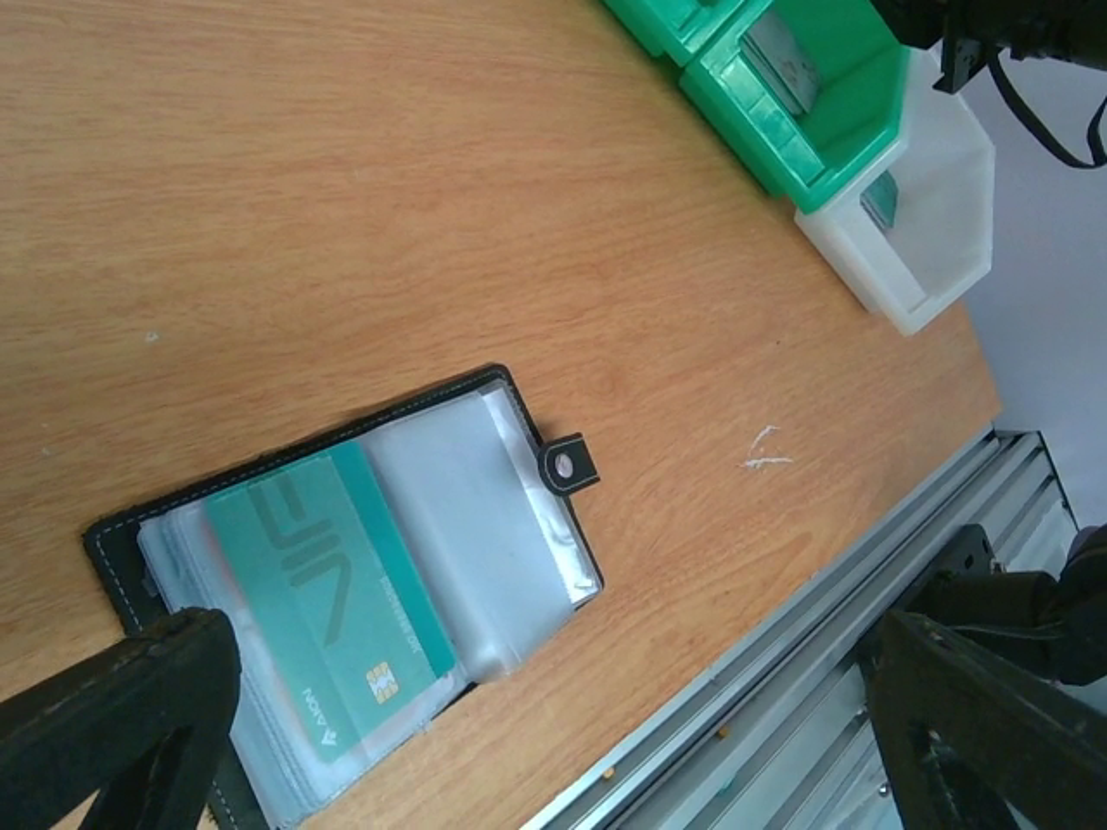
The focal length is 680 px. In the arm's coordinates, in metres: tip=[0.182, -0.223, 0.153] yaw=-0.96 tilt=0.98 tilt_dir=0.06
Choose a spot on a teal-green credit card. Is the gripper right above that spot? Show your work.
Teal-green credit card: at (324, 571)
Going straight down, the gripper lands at: (273, 643)
Offset right in the image ≈ 0.013 m
Offset up in the image ≈ 0.022 m
Image right, in the arm's axes = (cos(yaw), sin(yaw)) = (cos(-0.96), sin(-0.96)) = (0.574, -0.819)
Image up, in the arm's axes = (-sin(yaw), cos(yaw)) = (0.819, 0.574)
Move = offset right * image right + offset up * image up = 0.013 * (0.574, -0.819) + 0.022 * (0.819, 0.574) = (0.025, 0.002) m
New position = tip + move = (0.182, -0.223) + (0.025, 0.002) = (0.207, -0.221) m
Distance to move = sqrt(0.025^2 + 0.002^2) = 0.025 m
Lined up (within 0.02 m)? 0.025 >= 0.02, so no
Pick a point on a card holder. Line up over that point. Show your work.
Card holder: at (478, 557)
Going straight down, the gripper lands at: (273, 643)
Offset right in the image ≈ 0.066 m
Offset up in the image ≈ 0.030 m
Image right, in the arm's axes = (cos(yaw), sin(yaw)) = (cos(-0.96), sin(-0.96)) = (0.574, -0.819)
Image up, in the arm's axes = (-sin(yaw), cos(yaw)) = (0.819, 0.574)
Move = offset right * image right + offset up * image up = 0.066 * (0.574, -0.819) + 0.030 * (0.819, 0.574) = (0.062, -0.037) m
New position = tip + move = (0.182, -0.223) + (0.062, -0.037) = (0.244, -0.260) m
Distance to move = sqrt(0.062^2 + (-0.037)^2) = 0.072 m
Lined up already (within 0.02 m)? 0.072 >= 0.02, so no
